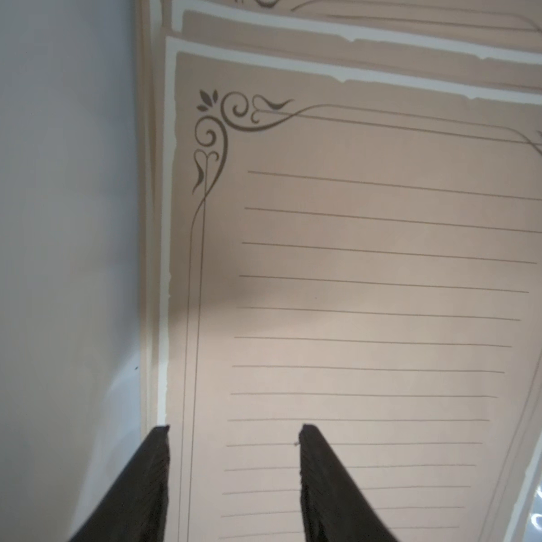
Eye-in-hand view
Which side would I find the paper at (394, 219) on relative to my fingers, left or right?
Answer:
right
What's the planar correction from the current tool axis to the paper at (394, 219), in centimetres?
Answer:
6.2 cm right and 5.1 cm up
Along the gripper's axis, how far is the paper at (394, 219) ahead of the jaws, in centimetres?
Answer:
5.1 cm
